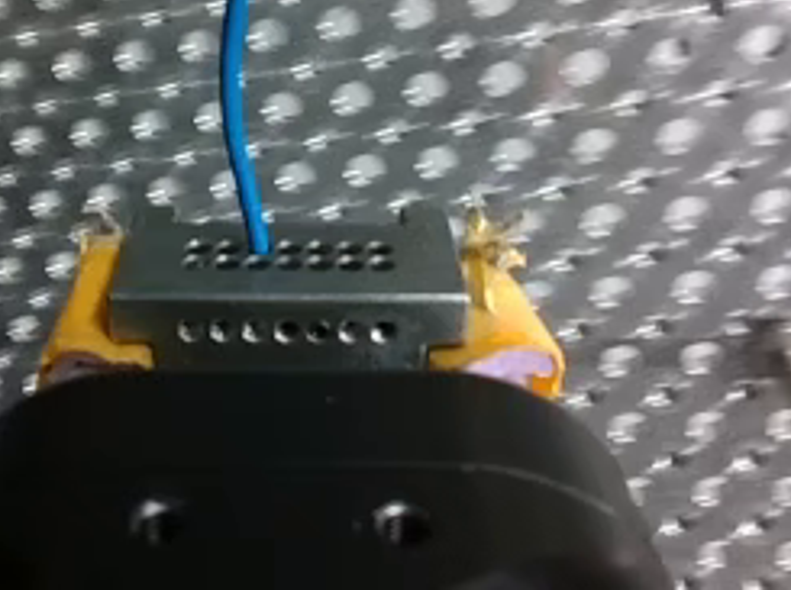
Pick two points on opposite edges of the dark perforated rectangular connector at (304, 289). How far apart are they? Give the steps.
Real size ≈ 4.2 cm
Opposite edges: (110, 292), (462, 287)
Size in pixels = √((462 - 110)² + (292 - 287)²) = 352 px
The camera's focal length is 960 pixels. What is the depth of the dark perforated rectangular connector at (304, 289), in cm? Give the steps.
Distance from the camera = focal length · real size / size in pixels = 960 · 4.2 / 352 = 11.5 cm
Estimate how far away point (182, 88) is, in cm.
27.3
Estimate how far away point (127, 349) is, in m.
0.118
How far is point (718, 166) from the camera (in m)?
0.241
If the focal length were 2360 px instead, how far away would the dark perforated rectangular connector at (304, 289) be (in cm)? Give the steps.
Distance from the camera = focal length · real size / size in pixels = 2360 · 4.2 / 352 = 28.2 cm
